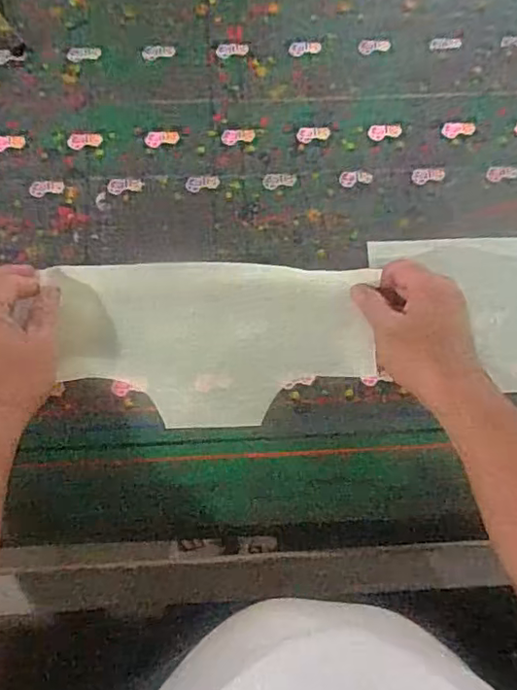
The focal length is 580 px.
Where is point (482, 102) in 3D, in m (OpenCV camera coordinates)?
(0.229, -0.248, 0.651)

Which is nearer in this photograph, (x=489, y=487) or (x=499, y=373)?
(x=489, y=487)

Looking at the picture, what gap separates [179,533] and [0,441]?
17.4 centimetres

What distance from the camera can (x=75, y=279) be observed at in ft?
1.714

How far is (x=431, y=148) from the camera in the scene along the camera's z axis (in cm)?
63.0

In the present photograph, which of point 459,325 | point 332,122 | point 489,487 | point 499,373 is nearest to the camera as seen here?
point 489,487

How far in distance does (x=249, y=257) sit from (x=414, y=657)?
0.364 m

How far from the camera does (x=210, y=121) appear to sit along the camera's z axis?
2.000ft

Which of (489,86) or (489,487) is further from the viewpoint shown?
(489,86)

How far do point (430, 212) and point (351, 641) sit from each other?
1.363 feet

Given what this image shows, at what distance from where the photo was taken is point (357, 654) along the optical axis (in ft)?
1.183

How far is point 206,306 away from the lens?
552mm

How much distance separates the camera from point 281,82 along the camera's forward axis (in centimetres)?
63.0

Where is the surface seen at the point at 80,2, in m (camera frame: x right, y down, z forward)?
(-0.193, -0.359, 0.632)

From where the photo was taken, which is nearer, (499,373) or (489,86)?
(499,373)

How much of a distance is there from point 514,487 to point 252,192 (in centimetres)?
35.7

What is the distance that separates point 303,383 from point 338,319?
67 millimetres

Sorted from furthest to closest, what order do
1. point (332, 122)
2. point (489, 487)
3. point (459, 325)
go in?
point (332, 122) > point (459, 325) > point (489, 487)

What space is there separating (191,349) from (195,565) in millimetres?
195

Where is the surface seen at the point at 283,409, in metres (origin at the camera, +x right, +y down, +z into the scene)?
(0.020, 0.062, 0.537)

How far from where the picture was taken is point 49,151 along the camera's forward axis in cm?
58.3

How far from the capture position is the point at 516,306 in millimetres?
589

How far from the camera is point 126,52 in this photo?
626 mm
